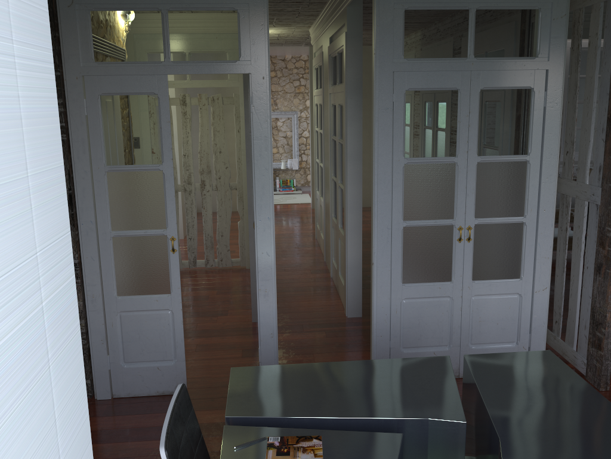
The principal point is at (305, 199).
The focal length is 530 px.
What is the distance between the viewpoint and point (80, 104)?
3290 mm

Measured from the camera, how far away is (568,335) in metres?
4.02

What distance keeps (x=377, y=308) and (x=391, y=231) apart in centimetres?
55

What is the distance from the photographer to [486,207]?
3648 millimetres

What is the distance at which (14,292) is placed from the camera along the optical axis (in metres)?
0.44

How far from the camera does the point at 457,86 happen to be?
11.4 ft

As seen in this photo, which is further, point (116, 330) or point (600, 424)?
point (116, 330)

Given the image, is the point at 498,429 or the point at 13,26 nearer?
the point at 13,26

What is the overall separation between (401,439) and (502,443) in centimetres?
39

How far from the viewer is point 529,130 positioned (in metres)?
3.58

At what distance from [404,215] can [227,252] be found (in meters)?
3.34

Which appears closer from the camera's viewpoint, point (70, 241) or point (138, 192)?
point (70, 241)

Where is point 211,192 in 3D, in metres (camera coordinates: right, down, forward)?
(-1.13, -0.09, 6.33)

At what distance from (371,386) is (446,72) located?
204cm

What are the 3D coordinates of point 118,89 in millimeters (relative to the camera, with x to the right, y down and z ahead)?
(-1169, -686, 3303)

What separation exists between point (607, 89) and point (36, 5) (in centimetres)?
377

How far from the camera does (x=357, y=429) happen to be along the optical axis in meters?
2.28

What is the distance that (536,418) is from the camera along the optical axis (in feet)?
7.36

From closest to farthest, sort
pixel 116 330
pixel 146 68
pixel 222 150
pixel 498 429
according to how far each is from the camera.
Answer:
pixel 498 429 → pixel 146 68 → pixel 116 330 → pixel 222 150

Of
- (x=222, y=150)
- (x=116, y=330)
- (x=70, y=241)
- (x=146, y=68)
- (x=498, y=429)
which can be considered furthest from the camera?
(x=222, y=150)

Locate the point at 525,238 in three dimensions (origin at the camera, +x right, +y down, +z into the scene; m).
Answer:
(1.54, 0.27, 3.70)

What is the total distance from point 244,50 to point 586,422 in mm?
2671

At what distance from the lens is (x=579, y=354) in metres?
3.89
